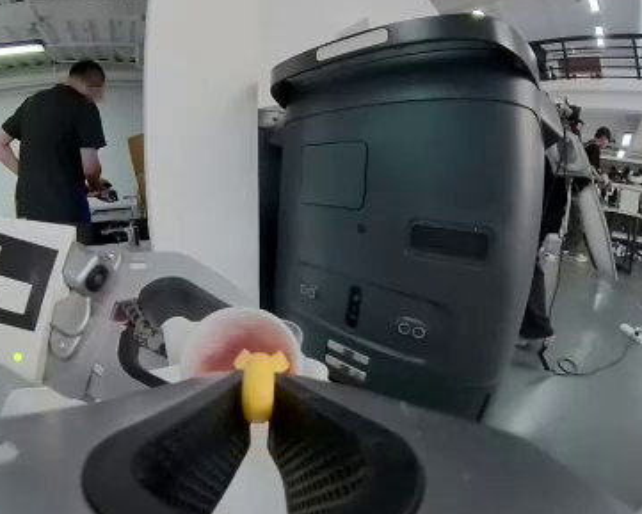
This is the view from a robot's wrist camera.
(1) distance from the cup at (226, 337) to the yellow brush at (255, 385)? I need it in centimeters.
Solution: 11.0 centimetres
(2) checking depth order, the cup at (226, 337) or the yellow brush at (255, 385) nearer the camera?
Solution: The yellow brush
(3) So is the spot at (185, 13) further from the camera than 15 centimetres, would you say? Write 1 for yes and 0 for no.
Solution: 1
